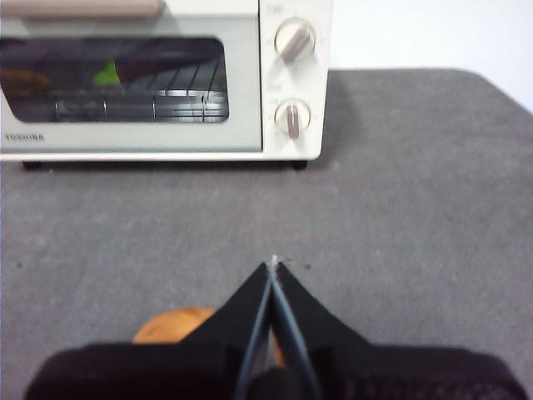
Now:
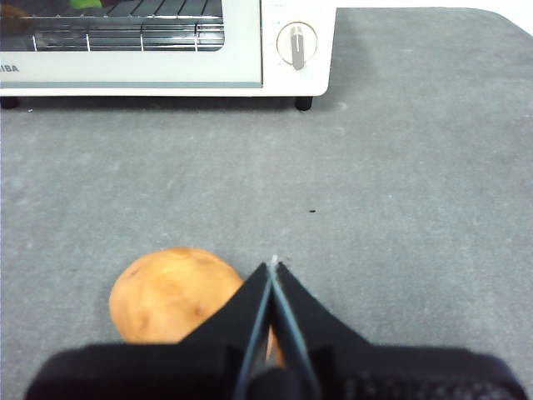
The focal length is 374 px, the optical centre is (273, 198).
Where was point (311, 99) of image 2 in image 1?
[306, 162]
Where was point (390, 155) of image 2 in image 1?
[378, 213]
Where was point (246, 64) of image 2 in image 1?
[248, 132]
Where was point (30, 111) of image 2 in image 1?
[50, 172]
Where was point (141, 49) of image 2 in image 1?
[153, 119]
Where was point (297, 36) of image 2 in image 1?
[293, 111]
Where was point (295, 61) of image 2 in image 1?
[291, 132]
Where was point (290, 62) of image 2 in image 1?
[286, 131]
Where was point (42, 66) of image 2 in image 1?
[66, 134]
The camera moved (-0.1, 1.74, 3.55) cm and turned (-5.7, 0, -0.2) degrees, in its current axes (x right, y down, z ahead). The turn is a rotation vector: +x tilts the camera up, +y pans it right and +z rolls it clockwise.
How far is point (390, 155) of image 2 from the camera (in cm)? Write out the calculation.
Same point in image 1: (378, 213)
Lens distortion: small
Corrected for the turn = (378, 213) rotated by (5.7, 0, 0.2) degrees = (378, 176)
Shift in y = 176 − 155 = 21 px
Pixels from centre = 176 − 198 = -22 px
Depth = (focal length × move down − pixels from centre × move ahead) / shift = (374 × 1.74 − (-22) × 3.55) / 21 = (650.76 − (-78.1)) / 21 = 728.86 / 21 = 34.7 cm
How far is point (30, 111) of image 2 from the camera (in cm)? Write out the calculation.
Same point in image 1: (50, 172)
Lens distortion: small
Corrected for the turn = (50, 172) rotated by (5.7, 0, 0.2) degrees = (47, 133)
Shift in y = 133 − 111 = 22 px
Pixels from centre = 133 − 198 = -65 px
Depth = (focal length × move down − pixels from centre × move ahead) / shift = (374 × 1.74 − (-65) × 3.55) / 22 = (650.76 − (-230.75)) / 22 = 881.51 / 22 = 40.1 cm
